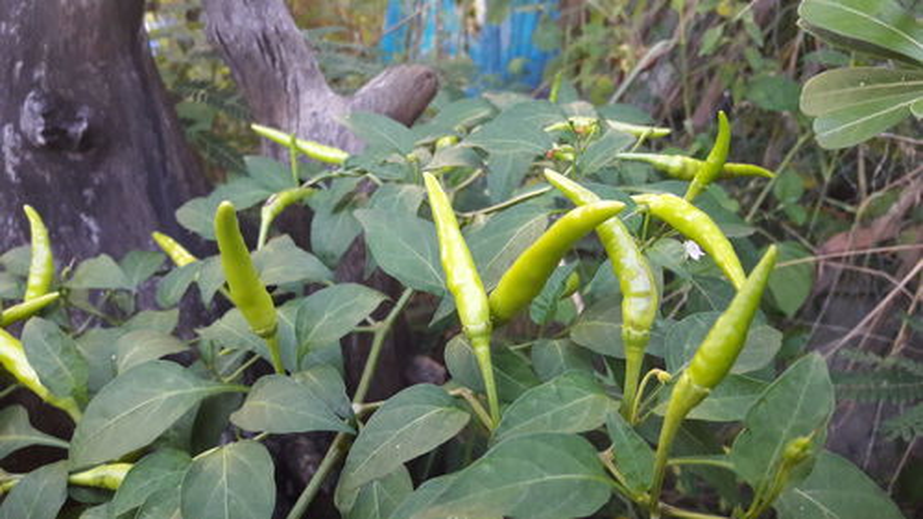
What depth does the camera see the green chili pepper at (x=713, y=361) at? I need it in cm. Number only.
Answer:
29.3
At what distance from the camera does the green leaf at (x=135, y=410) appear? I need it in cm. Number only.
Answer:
38.0
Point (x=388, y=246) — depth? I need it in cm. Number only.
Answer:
40.3
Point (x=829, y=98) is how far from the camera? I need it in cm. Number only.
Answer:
45.6
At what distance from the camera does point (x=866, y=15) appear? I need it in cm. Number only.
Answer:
43.3
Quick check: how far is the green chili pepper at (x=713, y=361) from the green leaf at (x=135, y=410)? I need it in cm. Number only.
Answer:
20.1
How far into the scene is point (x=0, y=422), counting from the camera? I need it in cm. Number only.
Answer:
45.8
